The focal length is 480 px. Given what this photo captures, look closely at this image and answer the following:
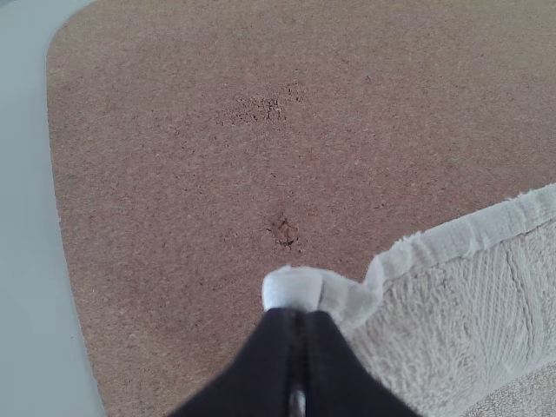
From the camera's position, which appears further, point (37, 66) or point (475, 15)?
point (475, 15)

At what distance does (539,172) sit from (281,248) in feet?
0.555

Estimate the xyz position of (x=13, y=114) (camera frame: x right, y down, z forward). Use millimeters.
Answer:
(-184, -66, 248)

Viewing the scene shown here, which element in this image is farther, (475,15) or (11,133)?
(475,15)

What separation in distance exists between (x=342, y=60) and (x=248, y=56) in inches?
2.20

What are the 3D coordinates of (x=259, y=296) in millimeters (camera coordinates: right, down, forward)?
(-20, 40, 238)

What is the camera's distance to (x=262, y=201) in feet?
0.814

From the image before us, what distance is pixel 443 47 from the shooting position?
0.920 ft

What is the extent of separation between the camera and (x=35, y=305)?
0.227 metres

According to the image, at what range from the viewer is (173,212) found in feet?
0.797

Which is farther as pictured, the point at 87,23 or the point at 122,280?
the point at 87,23

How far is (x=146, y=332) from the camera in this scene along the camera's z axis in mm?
229

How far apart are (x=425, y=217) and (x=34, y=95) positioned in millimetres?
250

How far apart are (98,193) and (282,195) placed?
0.102m

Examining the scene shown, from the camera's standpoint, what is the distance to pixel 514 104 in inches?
10.89

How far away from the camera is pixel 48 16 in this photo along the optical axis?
0.872 feet

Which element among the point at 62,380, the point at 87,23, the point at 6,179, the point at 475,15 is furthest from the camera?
the point at 475,15

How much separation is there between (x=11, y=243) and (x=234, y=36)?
0.184 metres

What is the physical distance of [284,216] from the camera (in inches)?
9.75

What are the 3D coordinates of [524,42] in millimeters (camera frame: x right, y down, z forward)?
(163, -127, 290)

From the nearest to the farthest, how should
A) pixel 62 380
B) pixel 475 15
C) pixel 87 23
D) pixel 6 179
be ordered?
pixel 62 380, pixel 6 179, pixel 87 23, pixel 475 15

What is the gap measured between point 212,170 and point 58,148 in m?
0.096

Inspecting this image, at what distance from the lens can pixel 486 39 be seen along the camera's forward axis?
286 millimetres
